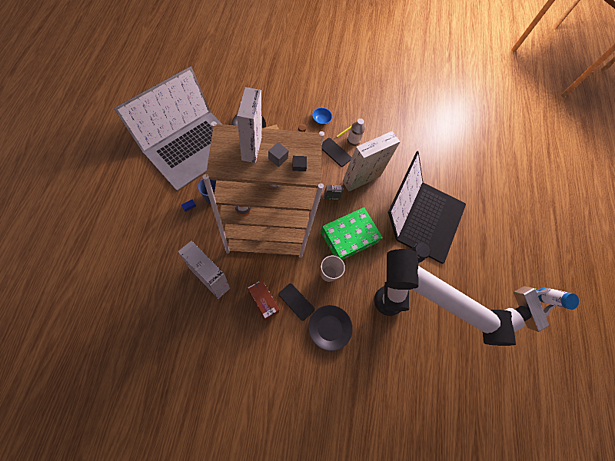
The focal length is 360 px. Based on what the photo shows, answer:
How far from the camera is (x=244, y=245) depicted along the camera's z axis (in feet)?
4.76

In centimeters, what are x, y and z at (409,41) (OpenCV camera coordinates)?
(56.6, -105.3, 201.4)

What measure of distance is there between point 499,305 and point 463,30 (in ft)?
5.22

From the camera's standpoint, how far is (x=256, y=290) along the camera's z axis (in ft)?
4.37

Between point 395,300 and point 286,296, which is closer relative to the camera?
point 395,300

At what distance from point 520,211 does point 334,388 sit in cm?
116.0

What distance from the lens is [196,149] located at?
5.229 ft

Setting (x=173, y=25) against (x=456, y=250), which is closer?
(x=456, y=250)

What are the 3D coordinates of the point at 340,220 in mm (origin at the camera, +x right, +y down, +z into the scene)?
(134, -43, 1488)

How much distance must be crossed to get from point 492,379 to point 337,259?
2.423 feet

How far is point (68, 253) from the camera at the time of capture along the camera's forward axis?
137.9 cm

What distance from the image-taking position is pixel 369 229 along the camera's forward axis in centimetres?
148.6

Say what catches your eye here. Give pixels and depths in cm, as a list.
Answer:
- phone [335,152]: 167.2 cm
- bottle [560,299]: 111.3 cm
- laptop [172,127]: 158.8 cm
- box [370,160]: 142.2 cm

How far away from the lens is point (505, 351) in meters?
1.42

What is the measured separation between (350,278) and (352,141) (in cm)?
64.6

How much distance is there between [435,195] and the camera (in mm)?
1637

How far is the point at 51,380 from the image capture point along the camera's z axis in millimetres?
1215
